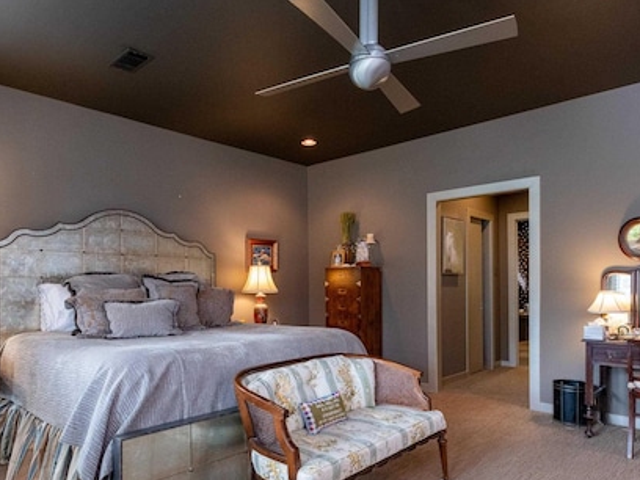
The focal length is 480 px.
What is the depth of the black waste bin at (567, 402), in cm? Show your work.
Edge pixels: (569, 379), (569, 424)
Actual size ≈ 38.7 cm
Size in the image = 424 - 379 = 45 px
Depth = focal length * actual size / size in the image = 480 * 38.7 / 45 = 412.8 cm
